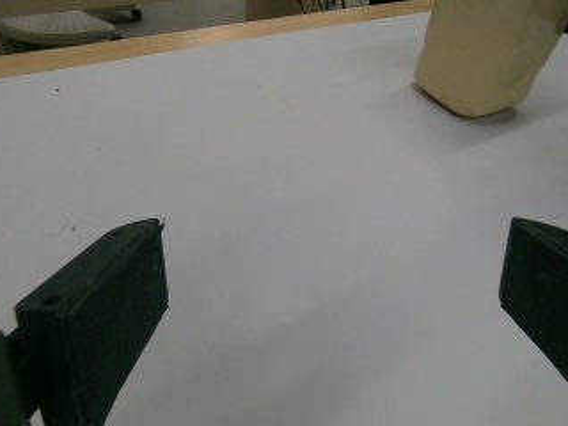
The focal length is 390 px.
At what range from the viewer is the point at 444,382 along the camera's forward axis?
6.43 inches

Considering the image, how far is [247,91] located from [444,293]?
22.9 cm

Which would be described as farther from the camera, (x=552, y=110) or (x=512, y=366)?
(x=552, y=110)

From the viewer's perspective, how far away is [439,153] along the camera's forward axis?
0.284m

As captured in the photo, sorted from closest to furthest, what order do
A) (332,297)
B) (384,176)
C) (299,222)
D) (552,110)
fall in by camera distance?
(332,297) → (299,222) → (384,176) → (552,110)

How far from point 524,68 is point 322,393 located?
28.7cm

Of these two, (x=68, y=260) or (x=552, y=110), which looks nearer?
(x=68, y=260)

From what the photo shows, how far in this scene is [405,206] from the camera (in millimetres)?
241

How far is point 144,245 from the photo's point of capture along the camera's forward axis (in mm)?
87

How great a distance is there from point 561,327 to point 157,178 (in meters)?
0.223

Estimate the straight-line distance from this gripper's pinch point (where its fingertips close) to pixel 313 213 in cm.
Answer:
11.9

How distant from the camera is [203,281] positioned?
7.60 inches

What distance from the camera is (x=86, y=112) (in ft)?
0.951

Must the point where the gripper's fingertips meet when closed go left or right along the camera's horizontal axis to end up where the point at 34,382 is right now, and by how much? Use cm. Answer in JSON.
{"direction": "left", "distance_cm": 5.3}

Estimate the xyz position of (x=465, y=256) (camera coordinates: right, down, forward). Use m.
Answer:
(0.103, 0.025, 0.215)

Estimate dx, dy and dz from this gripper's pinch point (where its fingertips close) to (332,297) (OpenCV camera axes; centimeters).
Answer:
(1.1, 3.5, 7.9)

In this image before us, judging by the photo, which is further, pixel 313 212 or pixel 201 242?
pixel 313 212

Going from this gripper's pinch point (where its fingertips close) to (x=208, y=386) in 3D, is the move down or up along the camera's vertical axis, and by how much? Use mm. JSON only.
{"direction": "down", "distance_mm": 64}

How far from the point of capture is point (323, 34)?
435mm

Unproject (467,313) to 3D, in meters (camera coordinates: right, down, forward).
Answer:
(0.091, 0.050, 0.189)

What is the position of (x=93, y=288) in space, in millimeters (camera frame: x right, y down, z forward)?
(-34, 13, 68)

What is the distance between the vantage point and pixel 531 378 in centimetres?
16.6

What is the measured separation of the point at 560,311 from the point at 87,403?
0.088 m

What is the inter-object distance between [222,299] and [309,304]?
42 mm

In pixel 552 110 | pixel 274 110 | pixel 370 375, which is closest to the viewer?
pixel 370 375

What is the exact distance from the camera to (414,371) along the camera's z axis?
16.6 cm

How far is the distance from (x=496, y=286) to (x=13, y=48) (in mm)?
1937
